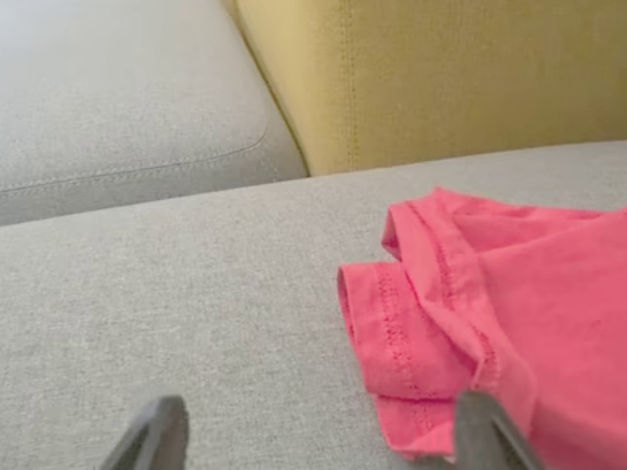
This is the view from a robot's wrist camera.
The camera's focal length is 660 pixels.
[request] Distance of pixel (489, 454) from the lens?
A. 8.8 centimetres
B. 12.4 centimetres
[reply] A. 8.8 centimetres
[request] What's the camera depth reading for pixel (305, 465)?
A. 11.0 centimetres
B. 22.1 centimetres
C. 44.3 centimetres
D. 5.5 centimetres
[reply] B. 22.1 centimetres
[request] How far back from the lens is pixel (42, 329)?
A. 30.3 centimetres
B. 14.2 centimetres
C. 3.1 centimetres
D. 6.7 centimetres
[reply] A. 30.3 centimetres
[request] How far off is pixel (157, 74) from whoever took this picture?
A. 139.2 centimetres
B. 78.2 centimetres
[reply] B. 78.2 centimetres
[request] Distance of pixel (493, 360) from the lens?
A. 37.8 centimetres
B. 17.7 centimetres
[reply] B. 17.7 centimetres
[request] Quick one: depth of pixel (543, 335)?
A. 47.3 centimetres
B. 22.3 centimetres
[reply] B. 22.3 centimetres
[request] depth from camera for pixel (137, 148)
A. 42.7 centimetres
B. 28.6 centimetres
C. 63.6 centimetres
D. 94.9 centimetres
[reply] C. 63.6 centimetres
